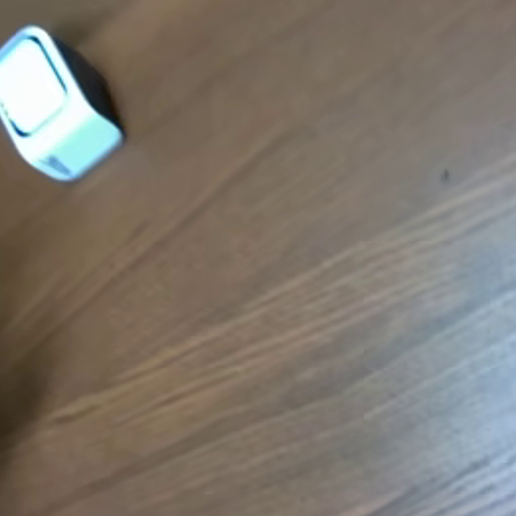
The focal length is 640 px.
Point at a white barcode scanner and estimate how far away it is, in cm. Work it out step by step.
Location: (46, 87)
Opposite edges: (0, 48), (99, 159)
Size in the image = sqrt((99 - 0)^2 + (159 - 48)^2) = 149 px
Actual size ≈ 14.4 cm
Depth = focal length * actual size / size in the image = 640 * 14.4 / 149 = 61.9 cm
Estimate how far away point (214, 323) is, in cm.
52.1
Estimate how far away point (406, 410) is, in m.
0.421
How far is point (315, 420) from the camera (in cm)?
45.3
